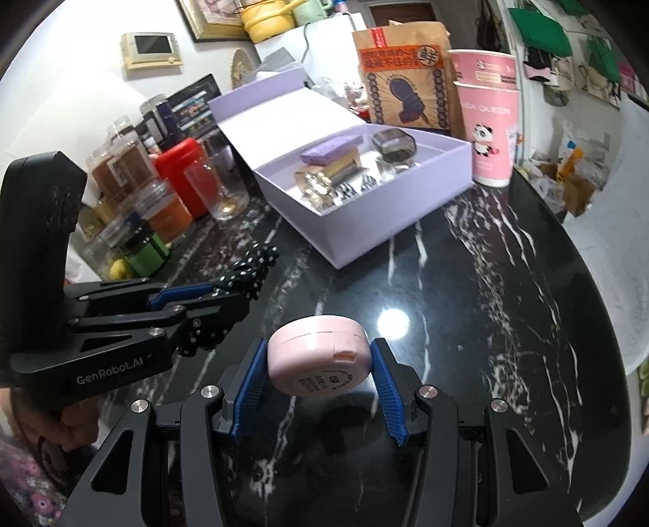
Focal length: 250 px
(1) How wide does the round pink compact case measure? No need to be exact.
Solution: 0.04 meters
